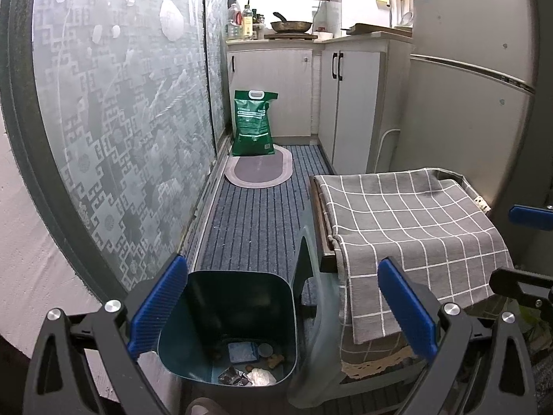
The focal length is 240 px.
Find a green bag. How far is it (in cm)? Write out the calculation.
Location: (253, 138)
Edges: (253, 155), (256, 90)
Span in pixels = √((256 - 253)² + (155 - 90)²) = 65 px
True span ≈ 41.4 cm
Distance = focal length · true span / span in pixels = 240 · 41.4 / 65 = 152.9 cm
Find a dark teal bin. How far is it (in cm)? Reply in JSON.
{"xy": [221, 308], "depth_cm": 46.9}
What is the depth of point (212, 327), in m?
0.492
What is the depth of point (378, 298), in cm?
20.8
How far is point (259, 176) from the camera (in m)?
1.283
